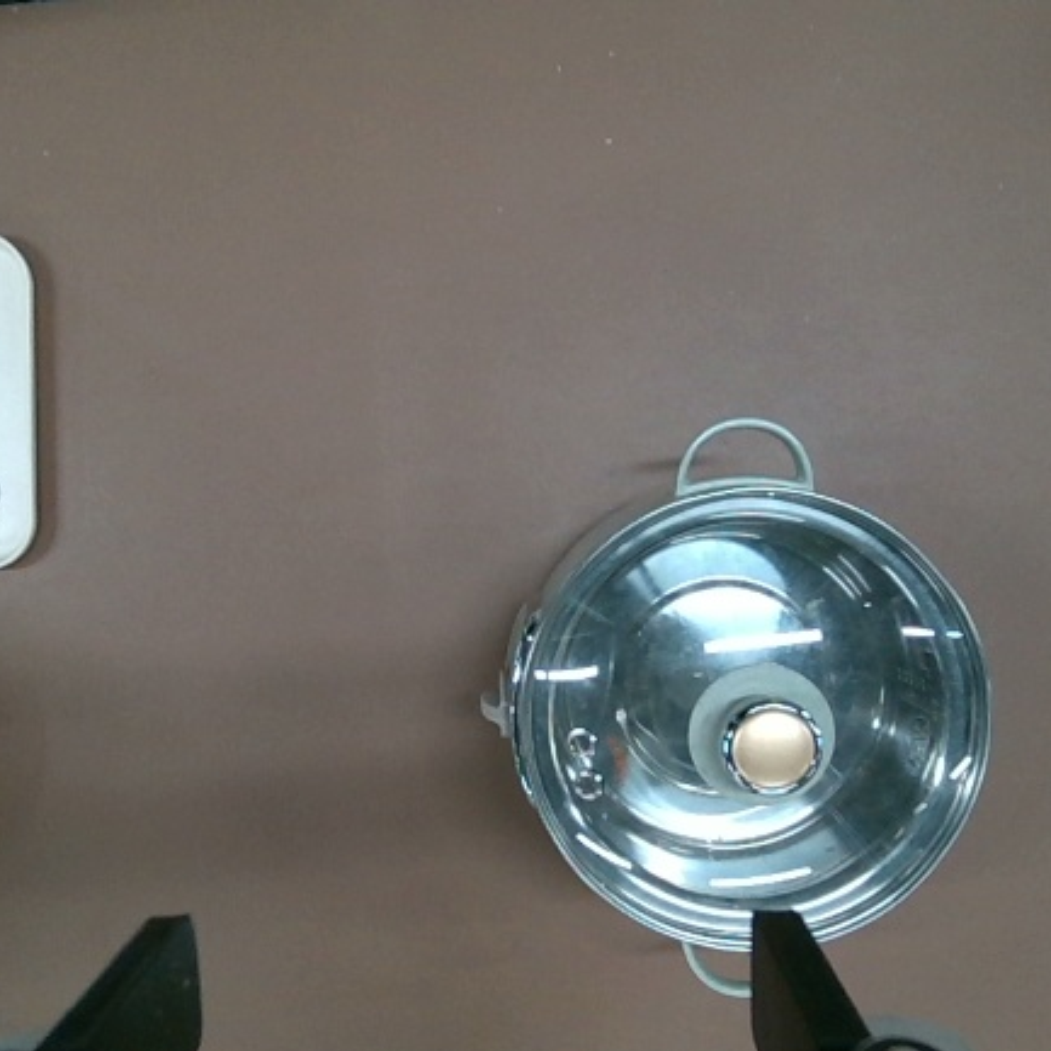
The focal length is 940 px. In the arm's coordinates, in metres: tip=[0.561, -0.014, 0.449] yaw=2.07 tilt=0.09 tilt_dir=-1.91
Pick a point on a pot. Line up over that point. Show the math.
Pot: at (739, 705)
Spot straight below the gripper: (551, 664)
Gap right in the image ≈ 0.092 m
Gap up in the image ≈ -0.011 m
Image right, in the arm's axes = (cos(yaw), sin(yaw)) = (cos(2.07), sin(2.07)) = (-0.479, 0.878)
Image up, in the arm's axes = (-sin(yaw), cos(yaw)) = (-0.878, -0.479)
Move = gap right × image right + gap up × image up = 0.092 × (-0.479, 0.878) + (-0.011) × (-0.878, -0.479) = (-0.034, 0.086) m
Goal = tip + move = (0.561, -0.014) + (-0.034, 0.086) = (0.527, 0.072) m
Length of the move = √((-0.034)² + 0.086²) = 0.092 m
Already lined up (within 0.02 m)? 0.092 ≥ 0.02, so no
